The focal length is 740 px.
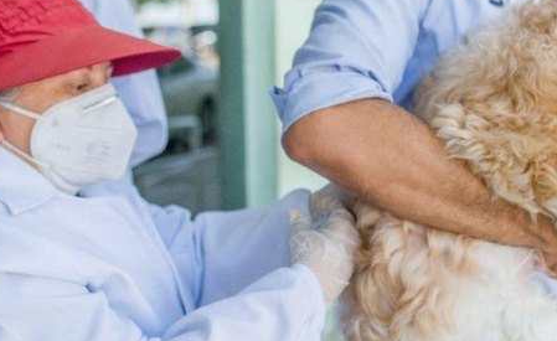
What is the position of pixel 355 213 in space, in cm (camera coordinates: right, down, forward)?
(17, 10, 164)

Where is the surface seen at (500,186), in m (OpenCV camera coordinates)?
(0.44, 0.03, 1.45)

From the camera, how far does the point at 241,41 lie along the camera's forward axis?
3.74 metres

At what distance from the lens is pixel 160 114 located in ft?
7.98

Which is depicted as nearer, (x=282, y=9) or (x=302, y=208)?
(x=302, y=208)

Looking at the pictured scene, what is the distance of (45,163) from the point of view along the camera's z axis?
1.60 m

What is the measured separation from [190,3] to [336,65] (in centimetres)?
2183

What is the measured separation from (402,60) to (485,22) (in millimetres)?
216

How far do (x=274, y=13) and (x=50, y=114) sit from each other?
2459mm

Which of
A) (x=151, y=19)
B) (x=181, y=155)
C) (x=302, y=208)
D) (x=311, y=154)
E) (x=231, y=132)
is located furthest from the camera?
(x=151, y=19)

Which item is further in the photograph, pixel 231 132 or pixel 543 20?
pixel 231 132

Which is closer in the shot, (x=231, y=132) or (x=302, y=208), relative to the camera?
(x=302, y=208)

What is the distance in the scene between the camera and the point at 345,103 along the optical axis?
1.45 metres

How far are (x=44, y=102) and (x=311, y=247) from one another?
25.1 inches

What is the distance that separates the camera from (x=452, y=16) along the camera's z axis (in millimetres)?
1750

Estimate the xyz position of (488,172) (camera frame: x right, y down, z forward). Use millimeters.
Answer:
(421, 5, 1462)

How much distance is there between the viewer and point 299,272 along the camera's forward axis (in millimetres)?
1436

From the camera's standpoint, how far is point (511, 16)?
161cm

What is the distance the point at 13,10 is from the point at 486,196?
1027 mm

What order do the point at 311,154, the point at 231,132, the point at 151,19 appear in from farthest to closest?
the point at 151,19 > the point at 231,132 > the point at 311,154

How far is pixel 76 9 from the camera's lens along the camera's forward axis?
5.43ft

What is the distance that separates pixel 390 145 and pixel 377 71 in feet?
0.62

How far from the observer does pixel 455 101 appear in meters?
1.53
